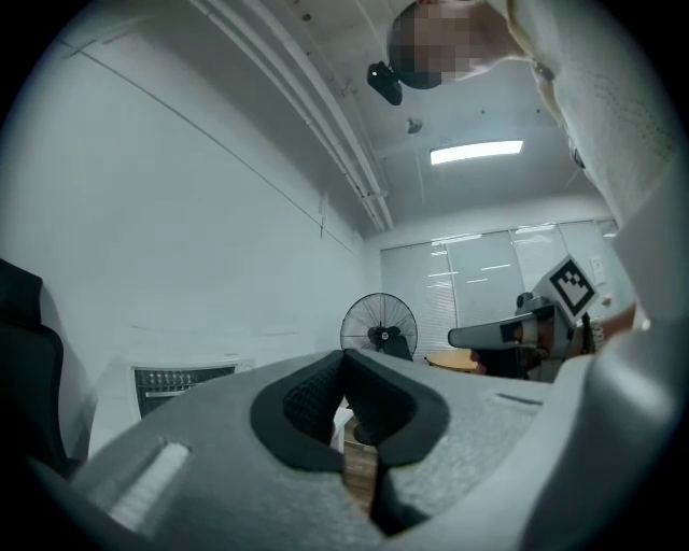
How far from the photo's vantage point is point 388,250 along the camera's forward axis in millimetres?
2660

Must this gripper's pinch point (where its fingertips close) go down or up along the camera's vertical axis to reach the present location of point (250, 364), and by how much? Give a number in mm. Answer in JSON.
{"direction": "down", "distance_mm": 277}

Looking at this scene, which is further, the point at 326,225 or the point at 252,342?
the point at 326,225

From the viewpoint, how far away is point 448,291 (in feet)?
6.85

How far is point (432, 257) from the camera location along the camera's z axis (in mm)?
2311

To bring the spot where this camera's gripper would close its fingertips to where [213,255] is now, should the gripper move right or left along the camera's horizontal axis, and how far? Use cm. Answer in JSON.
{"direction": "left", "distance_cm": 68.1}

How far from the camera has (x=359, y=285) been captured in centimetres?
242.4

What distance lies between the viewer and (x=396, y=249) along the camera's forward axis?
102.42 inches

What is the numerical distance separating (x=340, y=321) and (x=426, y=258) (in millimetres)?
1614

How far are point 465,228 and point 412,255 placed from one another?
3.142ft

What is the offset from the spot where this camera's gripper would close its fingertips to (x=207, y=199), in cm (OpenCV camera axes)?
(-73.5, -43.9, 56.2)

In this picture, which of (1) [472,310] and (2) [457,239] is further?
(2) [457,239]

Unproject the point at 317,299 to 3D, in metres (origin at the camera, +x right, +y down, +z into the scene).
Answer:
(-0.247, 0.257, 1.471)

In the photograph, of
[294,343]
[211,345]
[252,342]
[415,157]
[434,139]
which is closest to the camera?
[211,345]

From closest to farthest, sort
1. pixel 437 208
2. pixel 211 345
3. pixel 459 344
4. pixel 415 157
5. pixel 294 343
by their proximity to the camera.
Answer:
pixel 459 344
pixel 211 345
pixel 294 343
pixel 415 157
pixel 437 208

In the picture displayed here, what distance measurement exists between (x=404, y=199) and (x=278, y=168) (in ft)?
7.65

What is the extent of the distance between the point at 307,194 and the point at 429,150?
192.2 centimetres

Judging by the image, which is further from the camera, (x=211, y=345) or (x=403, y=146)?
(x=403, y=146)

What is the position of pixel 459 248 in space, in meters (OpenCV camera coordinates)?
(1.745, -0.362, 2.150)

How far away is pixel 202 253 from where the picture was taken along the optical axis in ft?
2.15

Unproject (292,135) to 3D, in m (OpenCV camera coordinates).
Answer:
(-0.533, -1.419, 1.345)

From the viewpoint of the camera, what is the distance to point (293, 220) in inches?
51.28

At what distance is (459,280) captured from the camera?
2051mm

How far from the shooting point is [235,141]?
2.605ft

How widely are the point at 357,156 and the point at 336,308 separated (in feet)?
5.26

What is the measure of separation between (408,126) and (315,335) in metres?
2.10

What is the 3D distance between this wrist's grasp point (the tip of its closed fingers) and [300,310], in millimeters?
1232
